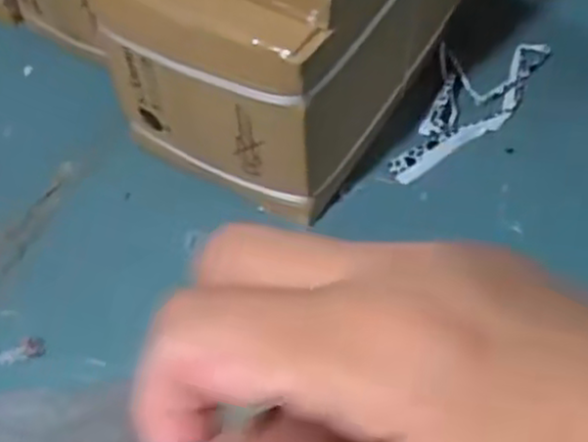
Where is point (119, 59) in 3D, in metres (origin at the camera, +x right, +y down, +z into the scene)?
(-0.199, -0.185, 0.835)

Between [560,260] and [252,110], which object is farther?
[560,260]

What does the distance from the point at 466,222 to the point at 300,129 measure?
0.873 ft

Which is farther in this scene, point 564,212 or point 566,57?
point 566,57

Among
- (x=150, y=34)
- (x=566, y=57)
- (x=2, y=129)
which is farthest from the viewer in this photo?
(x=2, y=129)

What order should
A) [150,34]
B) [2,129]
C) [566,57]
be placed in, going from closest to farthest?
[150,34]
[566,57]
[2,129]

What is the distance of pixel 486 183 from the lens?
94.1cm

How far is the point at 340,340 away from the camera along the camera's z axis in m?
0.114

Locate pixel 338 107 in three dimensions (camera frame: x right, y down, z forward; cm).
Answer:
(4.8, -12.3, 79.6)

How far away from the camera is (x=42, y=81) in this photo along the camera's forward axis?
1558 millimetres

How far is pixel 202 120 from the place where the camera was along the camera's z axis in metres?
0.824

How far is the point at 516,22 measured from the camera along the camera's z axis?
105.4 cm

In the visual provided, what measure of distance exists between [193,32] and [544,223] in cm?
48.7

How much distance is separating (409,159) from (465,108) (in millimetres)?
117

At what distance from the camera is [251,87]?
29.27 inches

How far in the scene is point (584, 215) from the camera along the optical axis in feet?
2.995

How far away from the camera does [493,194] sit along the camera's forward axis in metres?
0.935

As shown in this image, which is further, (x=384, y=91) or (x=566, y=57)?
(x=566, y=57)

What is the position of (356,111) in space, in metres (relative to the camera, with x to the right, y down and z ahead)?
(0.072, -0.126, 0.850)

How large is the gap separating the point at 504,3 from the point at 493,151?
0.243m

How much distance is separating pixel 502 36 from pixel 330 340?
1022 mm

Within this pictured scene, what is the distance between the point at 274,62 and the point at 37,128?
101.8 centimetres

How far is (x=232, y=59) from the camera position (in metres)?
0.733
